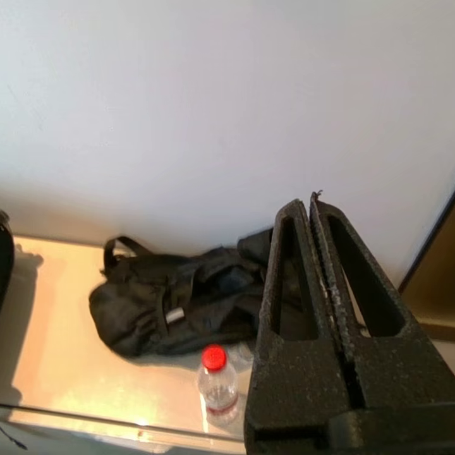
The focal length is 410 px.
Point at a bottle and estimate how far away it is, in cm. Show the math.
Position in the image: (217, 387)
Endpoints: (198, 385), (237, 382)
Span in pixels = √((237 - 198)² + (385 - 382)²) = 39 px
Real span ≈ 5.9 cm
Distance = focal length × real span / span in pixels = 410 × 5.9 / 39 = 62.0 cm
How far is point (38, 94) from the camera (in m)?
0.669
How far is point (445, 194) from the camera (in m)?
0.742
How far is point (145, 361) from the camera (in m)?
0.790
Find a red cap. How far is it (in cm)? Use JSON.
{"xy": [215, 357], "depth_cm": 56.5}
